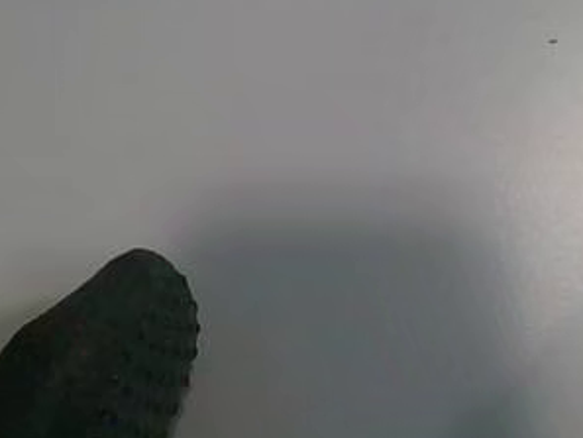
i need the depth for pixel (140, 0)
I need it in centimeters.

12.4 cm

What distance is pixel (112, 413) from the camera at? I need it in centimeters.

7.5 cm

Say the depth of pixel (564, 230). I need it in centimeters.

10.1 cm

